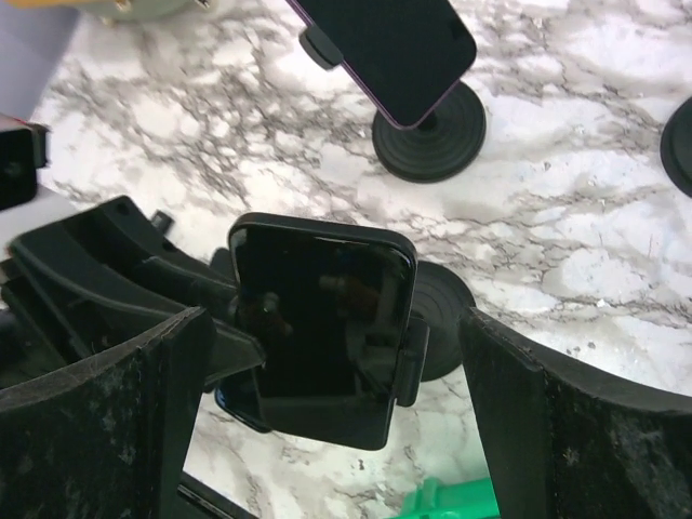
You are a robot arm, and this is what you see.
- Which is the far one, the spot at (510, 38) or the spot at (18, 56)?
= spot at (18, 56)
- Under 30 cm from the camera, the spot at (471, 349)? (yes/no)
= yes
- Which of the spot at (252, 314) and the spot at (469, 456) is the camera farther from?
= spot at (469, 456)
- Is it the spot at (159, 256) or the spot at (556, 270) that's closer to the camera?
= spot at (159, 256)
